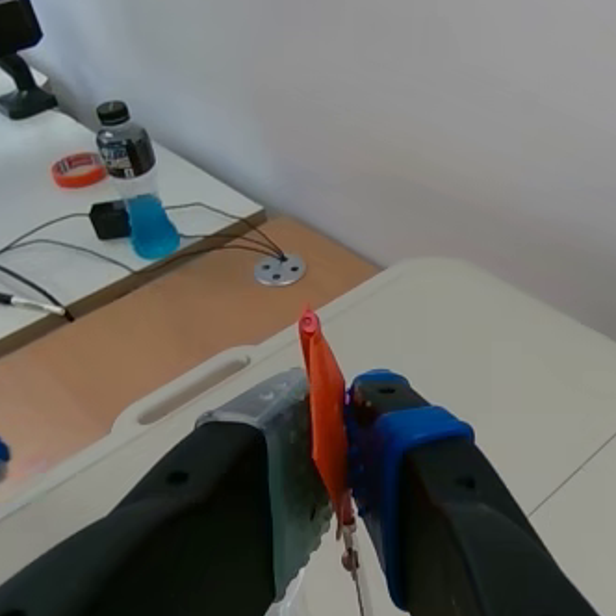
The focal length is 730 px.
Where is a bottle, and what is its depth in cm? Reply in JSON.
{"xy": [125, 143], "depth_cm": 95.6}
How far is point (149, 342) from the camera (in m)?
0.96
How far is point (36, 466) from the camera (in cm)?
81.2
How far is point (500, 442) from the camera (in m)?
0.54
